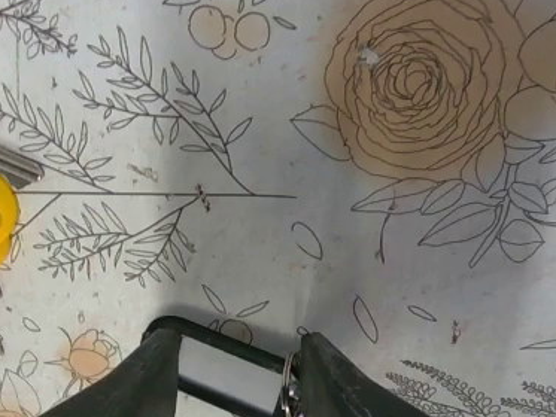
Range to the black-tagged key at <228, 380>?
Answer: 6.0 inches.
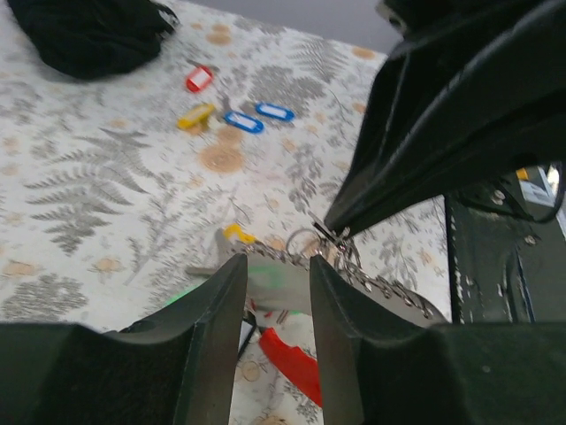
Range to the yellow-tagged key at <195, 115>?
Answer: 14.7 inches.
